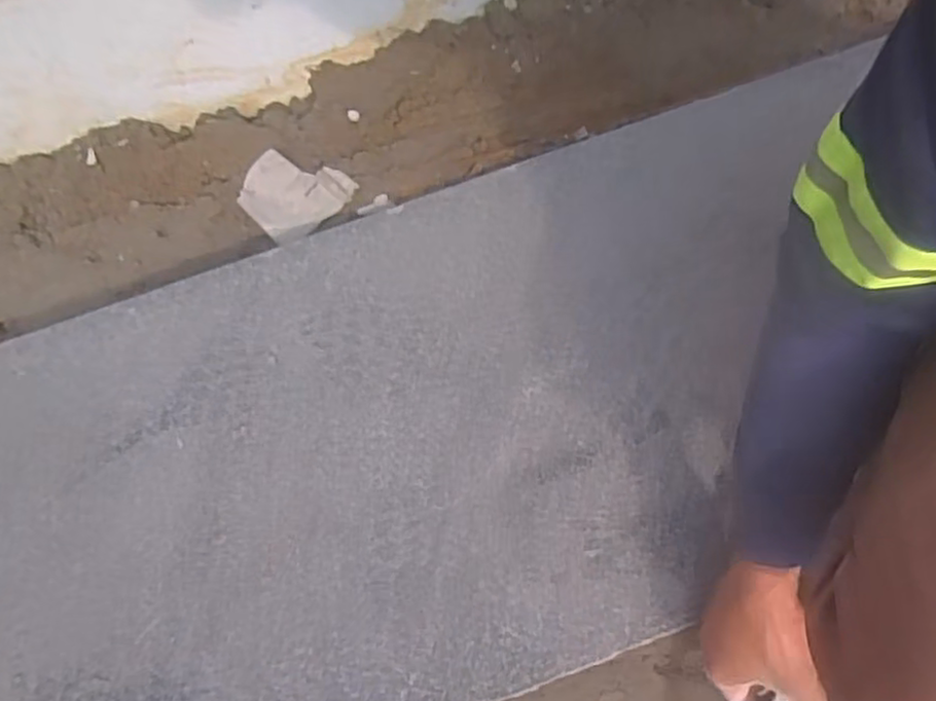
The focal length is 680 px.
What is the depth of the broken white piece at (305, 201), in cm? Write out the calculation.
Edge pixels: (270, 238), (338, 170)
Actual size ≈ 11.0 cm
Apparent size = √((338 − 270)² + (238 − 170)²) = 96 px
Depth = focal length × actual size / apparent size = 680 × 11.0 / 96 = 77.9 cm
